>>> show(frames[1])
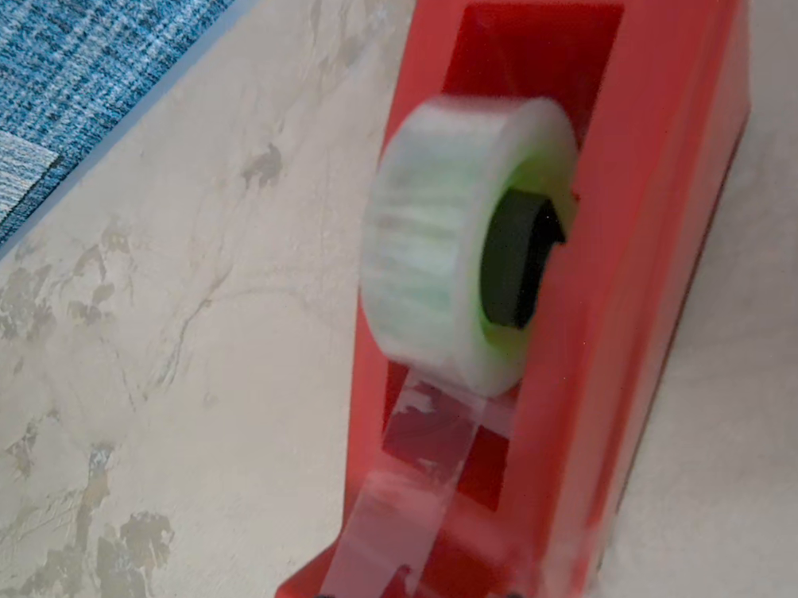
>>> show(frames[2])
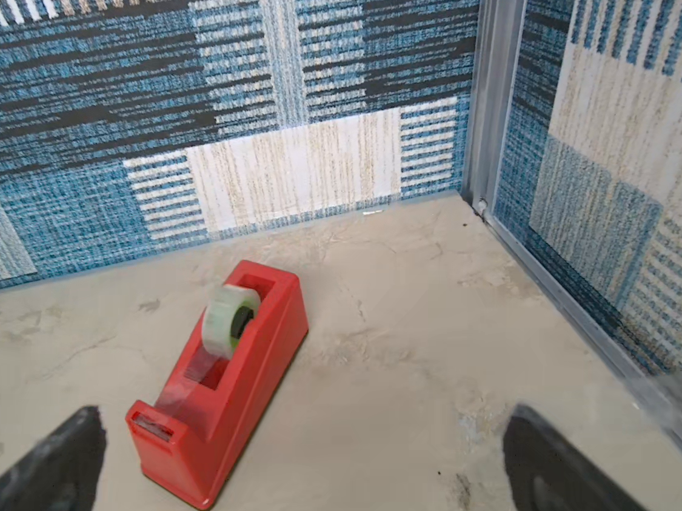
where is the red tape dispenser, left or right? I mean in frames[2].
Left
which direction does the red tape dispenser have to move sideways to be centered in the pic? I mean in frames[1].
Left
